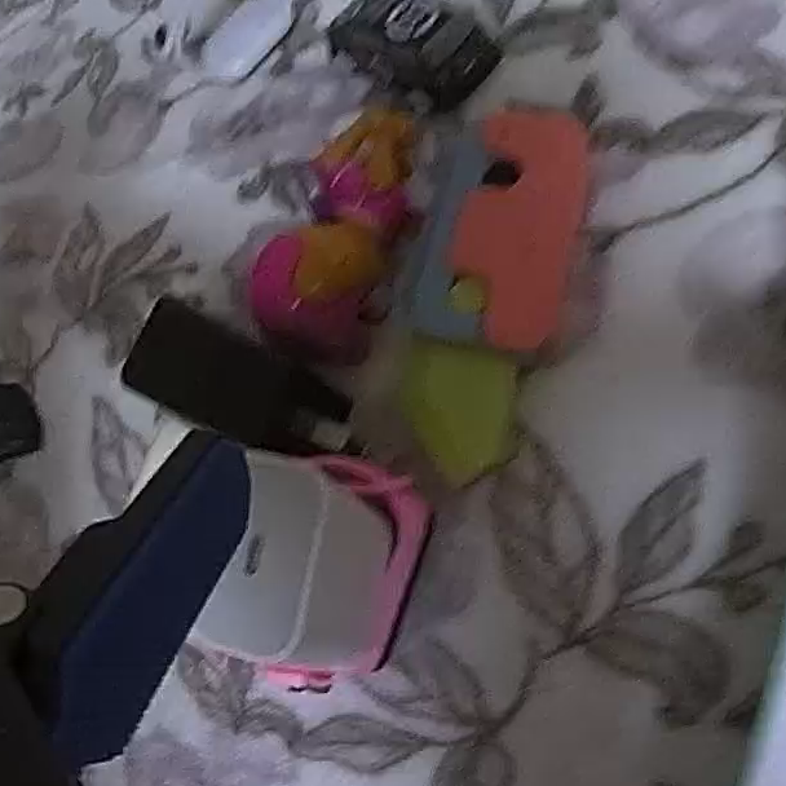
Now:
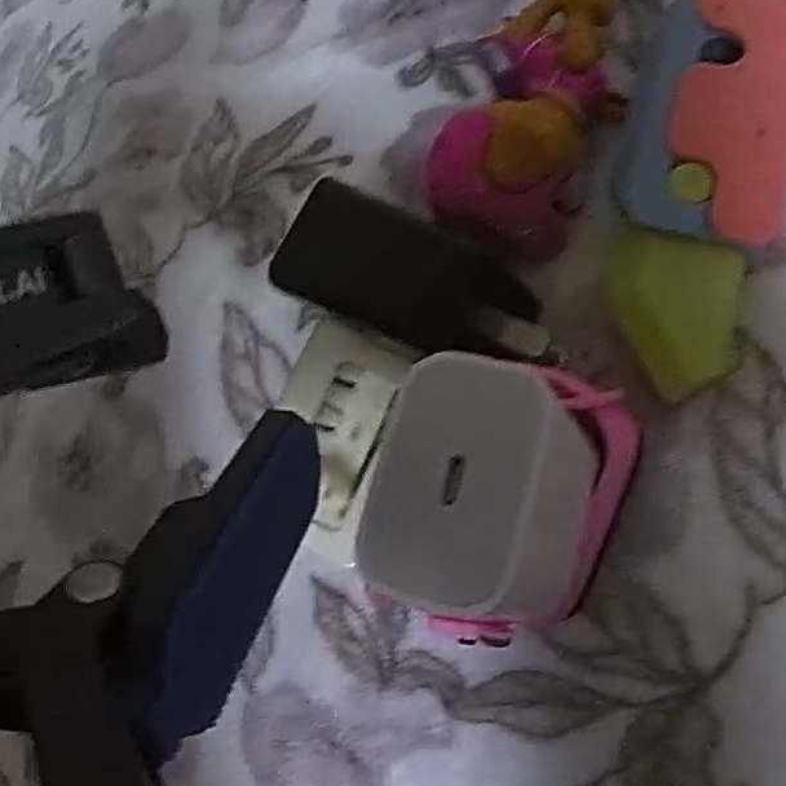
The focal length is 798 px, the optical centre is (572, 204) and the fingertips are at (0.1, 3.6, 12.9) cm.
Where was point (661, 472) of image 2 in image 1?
[451, 546]
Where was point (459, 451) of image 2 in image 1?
[258, 532]
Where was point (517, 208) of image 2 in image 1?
[324, 322]
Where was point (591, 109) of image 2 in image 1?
[392, 227]
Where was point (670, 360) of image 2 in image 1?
[453, 451]
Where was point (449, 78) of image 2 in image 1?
[280, 193]
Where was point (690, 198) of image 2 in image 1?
[468, 310]
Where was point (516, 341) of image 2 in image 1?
[322, 438]
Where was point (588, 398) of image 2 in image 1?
[382, 485]
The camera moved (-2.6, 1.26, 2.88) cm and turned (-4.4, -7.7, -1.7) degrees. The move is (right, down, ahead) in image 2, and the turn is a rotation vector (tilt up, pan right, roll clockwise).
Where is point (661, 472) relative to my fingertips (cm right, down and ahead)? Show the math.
Same point in image 1: (451, 546)
Lens distortion: too large to triangulate
Depth by eye ≈ 16.6 cm
Right of the camera ≈ 1.9 cm
Down from the camera ≈ 5.8 cm
From the fingertips = (right, down, depth) - fingertips = (1.9, 5.8, 16.6) - (0.1, 3.6, 12.9) = (1.8, 2.2, 3.7) cm
Between the fingers? no
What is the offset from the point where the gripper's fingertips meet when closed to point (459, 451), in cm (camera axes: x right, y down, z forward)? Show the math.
Same point in image 1: (258, 532)
Lens distortion: too large to triangulate
Depth by eye ≈ 12.1 cm
Right of the camera ≈ -1.8 cm
Down from the camera ≈ 3.9 cm
From the fingertips = (right, down, depth) - fingertips = (-1.8, 3.9, 12.1) - (0.1, 3.6, 12.9) = (-1.9, 0.3, -0.8) cm
Between the fingers? yes
